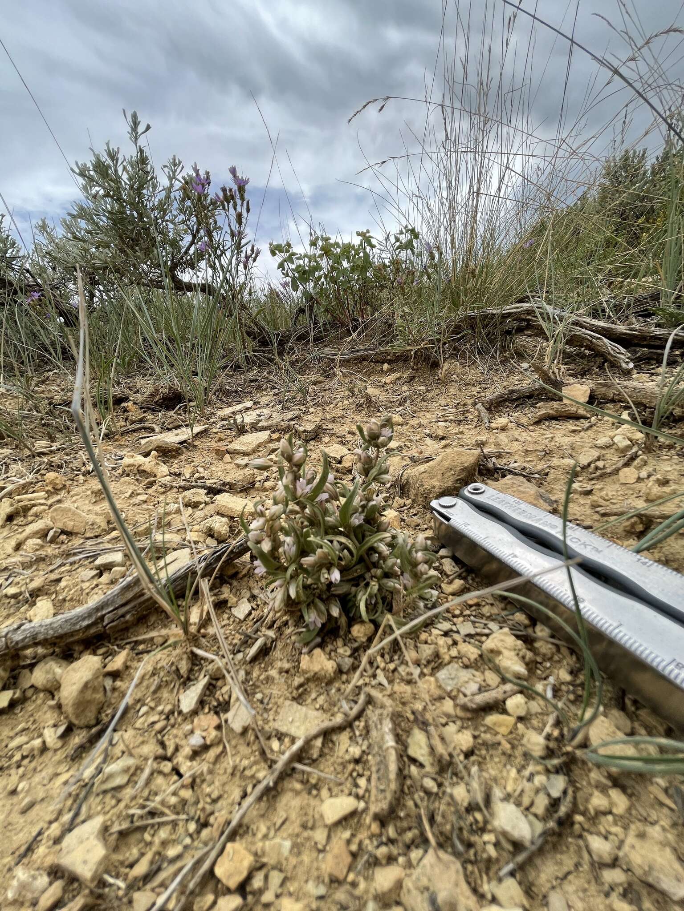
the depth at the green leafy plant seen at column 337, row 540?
Close to 15.0 cm.

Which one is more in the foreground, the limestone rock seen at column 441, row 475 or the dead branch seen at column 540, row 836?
The closer one is the dead branch.

